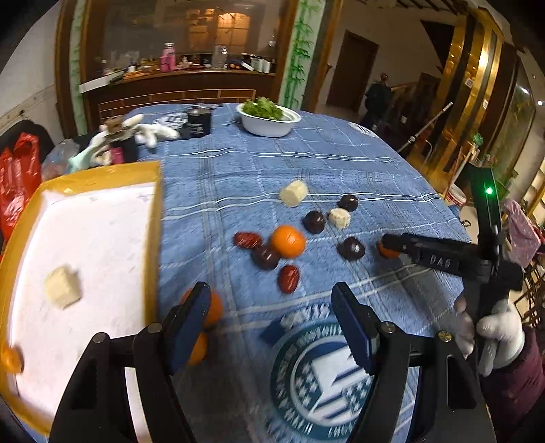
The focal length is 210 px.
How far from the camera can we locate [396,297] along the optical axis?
204 mm

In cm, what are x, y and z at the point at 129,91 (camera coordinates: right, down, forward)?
(-76.7, -74.7, 75.4)

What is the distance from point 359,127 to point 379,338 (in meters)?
0.740

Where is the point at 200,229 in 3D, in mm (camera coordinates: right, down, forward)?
(-80, 1, 226)

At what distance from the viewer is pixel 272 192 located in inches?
11.48

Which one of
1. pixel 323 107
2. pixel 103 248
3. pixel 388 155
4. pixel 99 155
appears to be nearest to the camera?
pixel 103 248

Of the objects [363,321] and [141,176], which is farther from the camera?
[141,176]

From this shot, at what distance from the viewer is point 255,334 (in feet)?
0.519

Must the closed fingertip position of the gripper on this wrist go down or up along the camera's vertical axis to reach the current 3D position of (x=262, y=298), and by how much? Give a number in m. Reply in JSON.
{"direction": "down", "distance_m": 0.028}

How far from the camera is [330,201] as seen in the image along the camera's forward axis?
305 mm

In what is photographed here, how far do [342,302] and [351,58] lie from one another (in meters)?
5.059

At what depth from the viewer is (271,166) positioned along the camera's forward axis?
1.121ft

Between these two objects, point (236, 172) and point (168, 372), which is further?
point (236, 172)

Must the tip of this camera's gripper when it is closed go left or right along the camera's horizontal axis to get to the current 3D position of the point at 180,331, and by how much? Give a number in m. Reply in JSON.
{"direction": "left", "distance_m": 0.036}

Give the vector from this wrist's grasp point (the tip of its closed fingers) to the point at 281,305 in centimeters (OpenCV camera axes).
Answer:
(0.9, 3.5, 5.2)

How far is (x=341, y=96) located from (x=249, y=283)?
4.936 m

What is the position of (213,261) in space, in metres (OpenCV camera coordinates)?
(-0.057, 0.032, 0.200)

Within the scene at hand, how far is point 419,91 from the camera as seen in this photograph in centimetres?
217.6

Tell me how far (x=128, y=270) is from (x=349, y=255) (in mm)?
238

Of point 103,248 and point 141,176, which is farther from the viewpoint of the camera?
point 141,176

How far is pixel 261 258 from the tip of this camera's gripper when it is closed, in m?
0.066

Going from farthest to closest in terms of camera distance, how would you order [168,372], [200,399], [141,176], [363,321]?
1. [141,176]
2. [200,399]
3. [363,321]
4. [168,372]

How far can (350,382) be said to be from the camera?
0.448ft

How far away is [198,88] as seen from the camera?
2.873 feet

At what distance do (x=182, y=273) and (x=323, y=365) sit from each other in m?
0.153

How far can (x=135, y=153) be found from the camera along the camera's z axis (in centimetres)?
29.6

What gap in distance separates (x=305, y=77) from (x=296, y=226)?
50.48 inches
